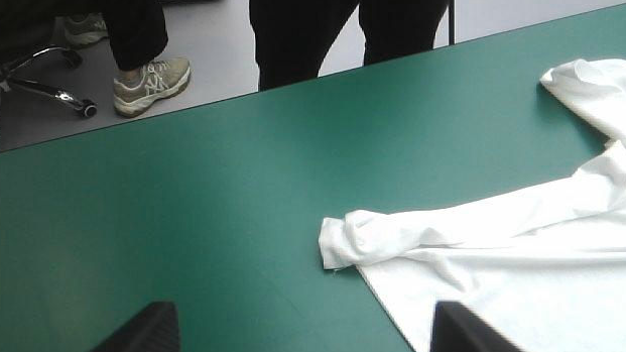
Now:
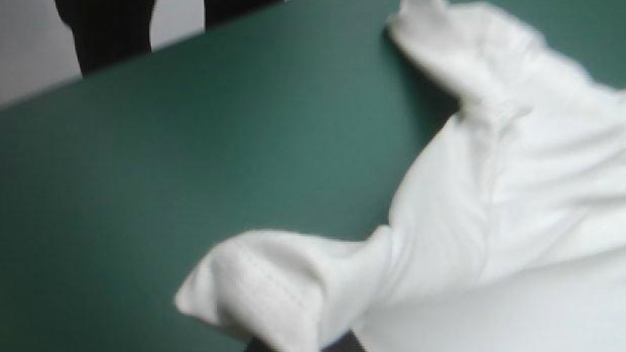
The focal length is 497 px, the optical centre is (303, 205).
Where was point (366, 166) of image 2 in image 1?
[472, 166]
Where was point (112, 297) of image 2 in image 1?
[267, 226]
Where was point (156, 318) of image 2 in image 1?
[295, 245]
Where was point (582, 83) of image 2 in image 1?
out of view
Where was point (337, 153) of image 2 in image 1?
[450, 153]
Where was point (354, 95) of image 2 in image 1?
[472, 111]
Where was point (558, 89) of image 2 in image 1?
out of view
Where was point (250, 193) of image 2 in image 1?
[375, 172]
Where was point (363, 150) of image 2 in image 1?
[472, 154]
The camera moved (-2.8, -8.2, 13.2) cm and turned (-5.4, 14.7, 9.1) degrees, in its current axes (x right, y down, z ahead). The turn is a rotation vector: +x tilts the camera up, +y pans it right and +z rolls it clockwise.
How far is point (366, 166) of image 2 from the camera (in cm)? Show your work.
Match in image 1: (472, 166)
Lens distortion: small
Without the rotation = (472, 166) rotated by (5.4, -14.7, -9.1) degrees = (329, 106)
Parallax in y = 106 - 166 = -60 px
Pixels from centre = 106 - 205 = -99 px
Depth = (focal length · move down - pixels from centre · move ahead) / parallax = (497 · (-8.2) - (-99) · 13.2) / (-60) = (-4075.4 - (-1306.8)) / (-60) = -2768.6 / (-60) = 46.1 cm
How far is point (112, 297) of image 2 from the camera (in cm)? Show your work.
Match in image 1: (267, 226)
Lens distortion: small
Without the rotation = (267, 226) rotated by (5.4, -14.7, -9.1) degrees = (134, 195)
Parallax in y = 195 - 297 = -102 px
Pixels from centre = 195 - 205 = -10 px
Depth = (focal length · move down - pixels from centre · move ahead) / parallax = (497 · (-8.2) - (-10) · 13.2) / (-102) = (-4075.4 - (-132)) / (-102) = -3943.4 / (-102) = 38.7 cm
